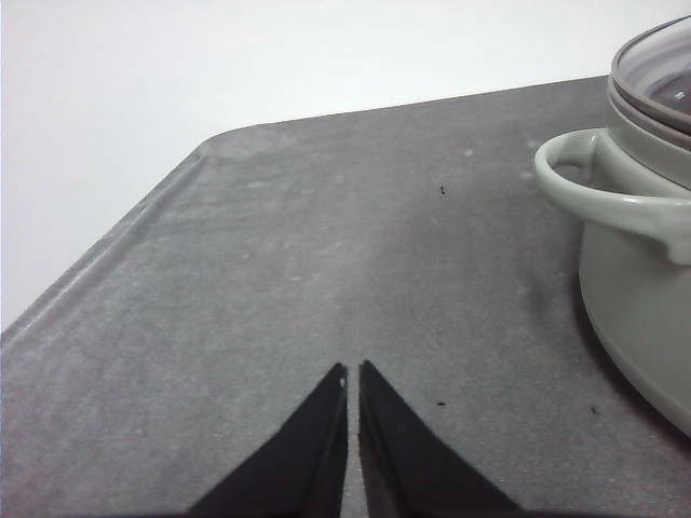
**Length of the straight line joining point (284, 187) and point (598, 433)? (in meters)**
approx 0.407 m

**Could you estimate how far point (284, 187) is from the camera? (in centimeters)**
55.2 cm or so.

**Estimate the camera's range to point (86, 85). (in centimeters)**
Estimated at 69.8 cm.

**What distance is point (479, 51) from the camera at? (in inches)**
Close to 26.2 in.

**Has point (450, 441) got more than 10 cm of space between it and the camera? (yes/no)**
Yes

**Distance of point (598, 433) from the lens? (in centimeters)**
23.5 cm from the camera.

